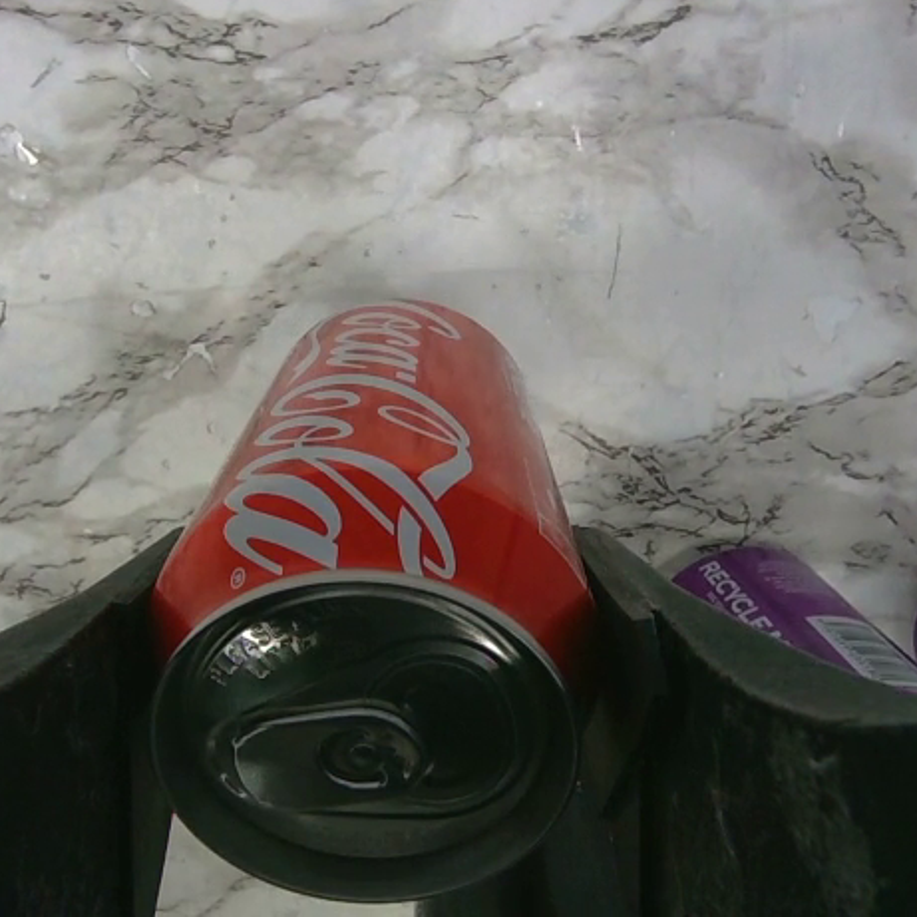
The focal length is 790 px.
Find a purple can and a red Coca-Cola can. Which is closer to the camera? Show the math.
Purple can: pixel (764, 587), depth ≈ 22.7 cm
Red Coca-Cola can: pixel (374, 607), depth ≈ 9.0 cm
Compare the depths: 9.0 < 22.7
Closer: red Coca-Cola can
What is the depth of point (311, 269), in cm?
22.1
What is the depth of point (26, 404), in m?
0.23
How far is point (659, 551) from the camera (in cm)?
25.5
